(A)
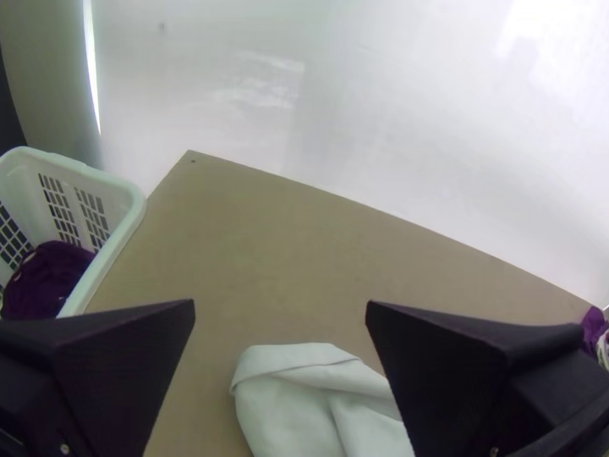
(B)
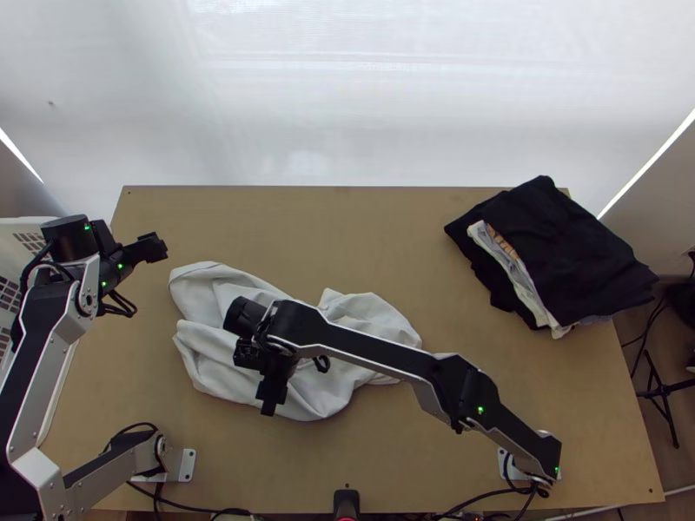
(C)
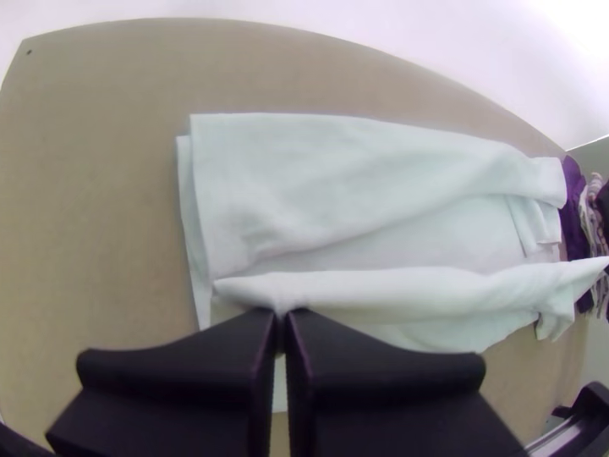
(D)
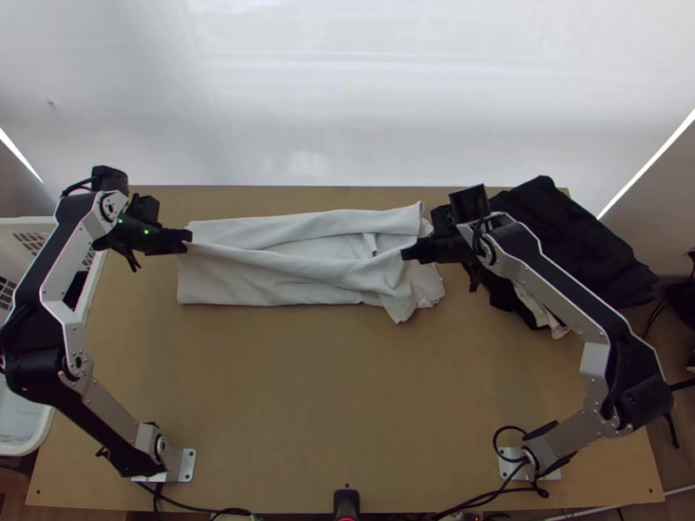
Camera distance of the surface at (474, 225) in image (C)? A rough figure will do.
~298 mm.
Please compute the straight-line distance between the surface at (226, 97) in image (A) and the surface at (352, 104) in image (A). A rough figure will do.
~237 mm.
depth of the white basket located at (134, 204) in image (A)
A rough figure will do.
~346 mm.
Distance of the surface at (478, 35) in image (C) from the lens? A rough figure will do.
~352 mm.
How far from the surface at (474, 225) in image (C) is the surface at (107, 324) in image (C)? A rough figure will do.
~370 mm.
